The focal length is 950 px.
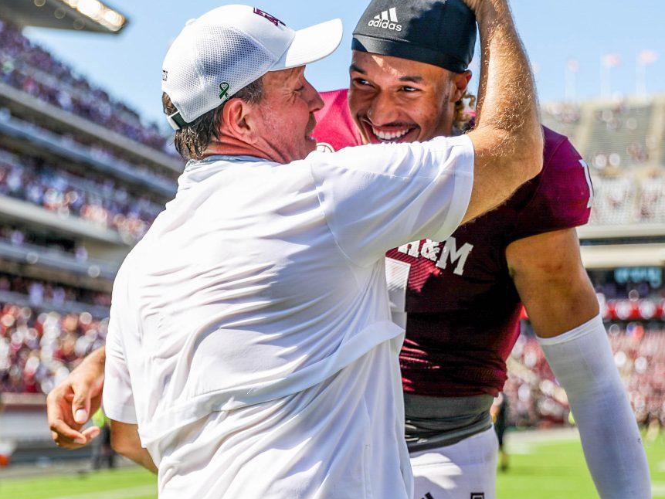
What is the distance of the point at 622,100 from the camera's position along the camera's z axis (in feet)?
225

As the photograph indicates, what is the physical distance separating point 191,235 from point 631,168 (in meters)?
62.5

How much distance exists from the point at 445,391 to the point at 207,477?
930 millimetres

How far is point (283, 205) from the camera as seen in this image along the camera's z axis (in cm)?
181

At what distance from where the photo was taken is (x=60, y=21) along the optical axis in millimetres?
48676

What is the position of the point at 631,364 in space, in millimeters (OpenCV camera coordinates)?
(14670, 5626, 46889)

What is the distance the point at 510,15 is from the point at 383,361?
0.85 meters

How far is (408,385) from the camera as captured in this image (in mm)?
2603

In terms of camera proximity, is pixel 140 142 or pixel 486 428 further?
pixel 140 142

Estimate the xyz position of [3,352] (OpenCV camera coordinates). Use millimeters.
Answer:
(-8029, 2516, 23004)

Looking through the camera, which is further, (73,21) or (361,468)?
(73,21)

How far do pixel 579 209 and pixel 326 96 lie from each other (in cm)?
94

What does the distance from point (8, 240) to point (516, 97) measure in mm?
38030

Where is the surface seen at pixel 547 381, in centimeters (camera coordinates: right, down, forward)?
(1020, 627, 4516)

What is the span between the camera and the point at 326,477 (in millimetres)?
1778

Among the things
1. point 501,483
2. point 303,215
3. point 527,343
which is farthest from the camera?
point 527,343

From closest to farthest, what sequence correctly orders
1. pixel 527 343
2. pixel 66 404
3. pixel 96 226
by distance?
pixel 66 404, pixel 96 226, pixel 527 343

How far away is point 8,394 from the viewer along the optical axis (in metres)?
20.8

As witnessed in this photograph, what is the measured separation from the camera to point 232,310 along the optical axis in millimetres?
1834

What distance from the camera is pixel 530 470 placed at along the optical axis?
1941 cm

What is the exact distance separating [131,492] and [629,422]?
14.0 metres

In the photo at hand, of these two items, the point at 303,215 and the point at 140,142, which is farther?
the point at 140,142

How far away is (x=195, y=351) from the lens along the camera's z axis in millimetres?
1876
